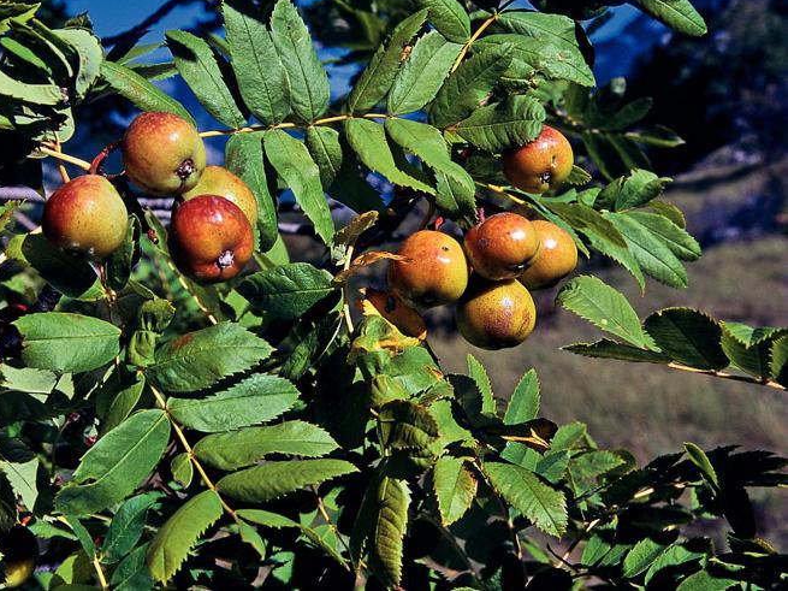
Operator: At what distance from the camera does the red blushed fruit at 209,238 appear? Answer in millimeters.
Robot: 350 mm
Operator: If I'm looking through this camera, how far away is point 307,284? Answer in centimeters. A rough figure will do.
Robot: 37 cm
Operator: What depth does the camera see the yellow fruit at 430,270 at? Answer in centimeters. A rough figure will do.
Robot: 38 cm
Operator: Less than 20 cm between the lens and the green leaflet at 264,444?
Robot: No
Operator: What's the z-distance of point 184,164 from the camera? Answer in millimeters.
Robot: 358 mm
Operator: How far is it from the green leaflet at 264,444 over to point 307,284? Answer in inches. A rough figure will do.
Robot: 2 in
